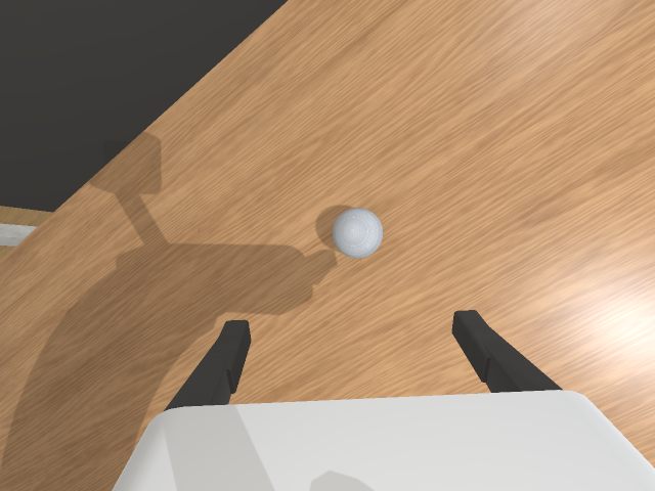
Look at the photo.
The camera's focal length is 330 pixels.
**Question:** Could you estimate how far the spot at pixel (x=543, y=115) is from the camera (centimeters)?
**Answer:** 24.4cm

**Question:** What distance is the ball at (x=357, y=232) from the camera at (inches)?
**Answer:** 9.4in

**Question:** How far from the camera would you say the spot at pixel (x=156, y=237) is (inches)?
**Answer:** 13.2in

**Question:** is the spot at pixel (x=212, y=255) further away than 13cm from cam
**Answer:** Yes

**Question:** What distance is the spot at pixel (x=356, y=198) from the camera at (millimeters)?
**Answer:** 280mm

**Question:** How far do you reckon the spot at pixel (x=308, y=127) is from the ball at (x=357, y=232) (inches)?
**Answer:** 4.7in

